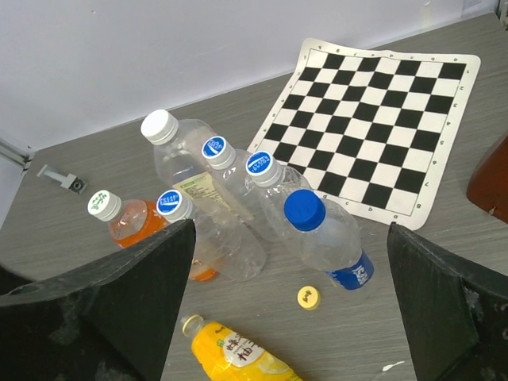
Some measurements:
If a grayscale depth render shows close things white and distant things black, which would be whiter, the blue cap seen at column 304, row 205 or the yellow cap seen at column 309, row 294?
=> the blue cap
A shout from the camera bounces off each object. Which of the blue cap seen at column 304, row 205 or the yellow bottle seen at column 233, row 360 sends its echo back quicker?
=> the blue cap
